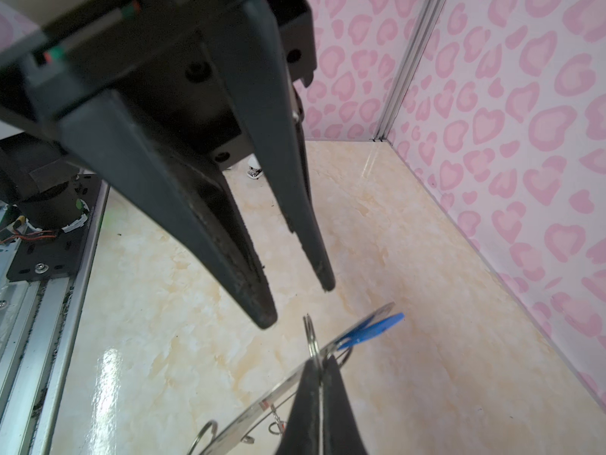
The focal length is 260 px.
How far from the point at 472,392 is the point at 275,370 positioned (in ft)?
0.945

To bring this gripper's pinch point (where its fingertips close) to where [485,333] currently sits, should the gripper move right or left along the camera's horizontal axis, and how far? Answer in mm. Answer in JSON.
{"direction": "right", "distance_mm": 312}

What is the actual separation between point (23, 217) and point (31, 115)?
428 mm

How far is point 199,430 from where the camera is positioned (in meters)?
0.287

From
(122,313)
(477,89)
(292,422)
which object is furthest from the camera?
(477,89)

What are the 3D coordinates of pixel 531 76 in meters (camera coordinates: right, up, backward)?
(0.429, 0.265, -0.450)

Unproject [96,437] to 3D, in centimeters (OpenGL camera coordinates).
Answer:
(-20.9, -20.0, -27.3)

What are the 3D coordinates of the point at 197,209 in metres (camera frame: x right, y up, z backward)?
(-0.032, 0.005, -0.080)

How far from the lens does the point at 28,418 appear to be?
277 millimetres

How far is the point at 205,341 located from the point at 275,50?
0.354m

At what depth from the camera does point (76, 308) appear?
1.141 feet

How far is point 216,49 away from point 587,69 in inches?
23.77

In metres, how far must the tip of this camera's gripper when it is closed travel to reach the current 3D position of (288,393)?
0.270

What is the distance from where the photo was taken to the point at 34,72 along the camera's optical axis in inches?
2.88

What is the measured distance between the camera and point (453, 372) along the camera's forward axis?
0.368m

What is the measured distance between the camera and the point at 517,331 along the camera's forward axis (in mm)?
432

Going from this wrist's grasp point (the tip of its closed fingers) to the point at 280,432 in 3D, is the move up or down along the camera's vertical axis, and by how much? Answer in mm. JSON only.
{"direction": "down", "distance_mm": 170}

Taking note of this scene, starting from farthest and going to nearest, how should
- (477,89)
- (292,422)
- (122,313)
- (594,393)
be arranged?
(477,89) → (594,393) → (122,313) → (292,422)

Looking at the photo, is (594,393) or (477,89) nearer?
(594,393)

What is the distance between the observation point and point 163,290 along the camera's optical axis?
0.381 metres

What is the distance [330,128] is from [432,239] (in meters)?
0.458

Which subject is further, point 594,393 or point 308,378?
point 594,393

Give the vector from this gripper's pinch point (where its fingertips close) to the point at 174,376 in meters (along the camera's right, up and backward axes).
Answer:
(-0.158, -0.117, -0.222)

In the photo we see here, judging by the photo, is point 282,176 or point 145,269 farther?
point 145,269

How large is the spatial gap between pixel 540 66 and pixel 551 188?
0.208m

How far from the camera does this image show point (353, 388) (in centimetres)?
33.6

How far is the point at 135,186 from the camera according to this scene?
7.5 cm
